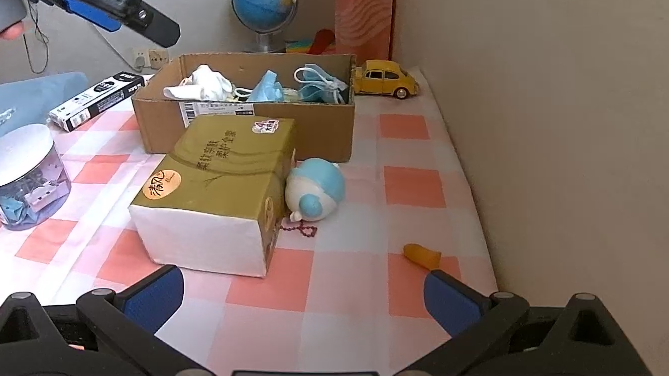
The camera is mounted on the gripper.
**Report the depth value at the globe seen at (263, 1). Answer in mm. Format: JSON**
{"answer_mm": 1050}

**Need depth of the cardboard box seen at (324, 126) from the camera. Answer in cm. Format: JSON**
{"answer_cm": 34.2}

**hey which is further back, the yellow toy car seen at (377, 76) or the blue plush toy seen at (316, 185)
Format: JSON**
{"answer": "yellow toy car"}

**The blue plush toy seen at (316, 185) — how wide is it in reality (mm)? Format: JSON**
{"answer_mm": 46}

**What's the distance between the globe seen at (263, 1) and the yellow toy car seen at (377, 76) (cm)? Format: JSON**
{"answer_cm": 73.8}

